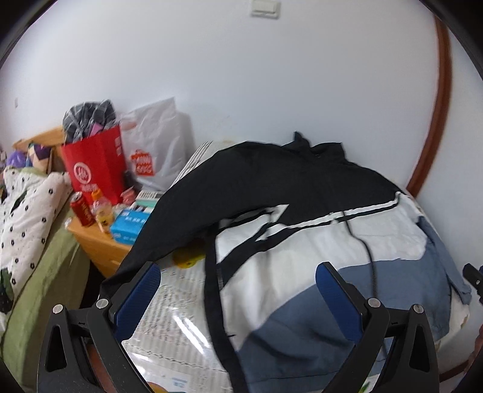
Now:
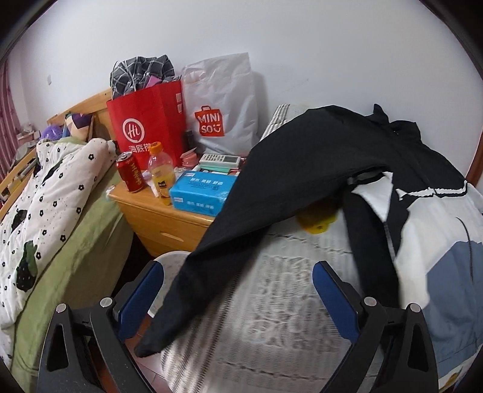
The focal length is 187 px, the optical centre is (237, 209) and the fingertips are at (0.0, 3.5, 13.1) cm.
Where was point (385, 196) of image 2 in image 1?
[243, 238]
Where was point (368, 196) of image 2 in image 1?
[220, 240]
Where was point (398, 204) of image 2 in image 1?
[250, 245]
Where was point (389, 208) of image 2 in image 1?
[231, 251]
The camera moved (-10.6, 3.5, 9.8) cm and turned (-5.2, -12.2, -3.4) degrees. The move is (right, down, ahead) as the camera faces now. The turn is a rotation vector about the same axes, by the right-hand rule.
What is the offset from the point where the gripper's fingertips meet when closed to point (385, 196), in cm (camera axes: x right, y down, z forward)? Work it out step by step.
In image 1: (243, 238)
Lens distortion: too large to triangulate
Estimated depth ≈ 17.3 cm
Right of the camera ≈ 17.8 cm
Down from the camera ≈ -1.5 cm
From the fingertips = (right, down, depth) - fingertips = (17.8, -1.5, 17.3) - (0.0, 3.5, 13.1) = (17.8, -5.0, 4.2) cm
Is that point where the fingertips would close? no
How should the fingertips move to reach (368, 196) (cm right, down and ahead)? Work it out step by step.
In image 1: (220, 240)
Lens distortion: too large to triangulate
Estimated depth ≈ 16.9 cm
Right of the camera ≈ 14.4 cm
Down from the camera ≈ -1.4 cm
From the fingertips = (right, down, depth) - fingertips = (14.4, -1.4, 16.9) - (0.0, 3.5, 13.1) = (14.4, -4.9, 3.8) cm
Is that point where the fingertips would close? no
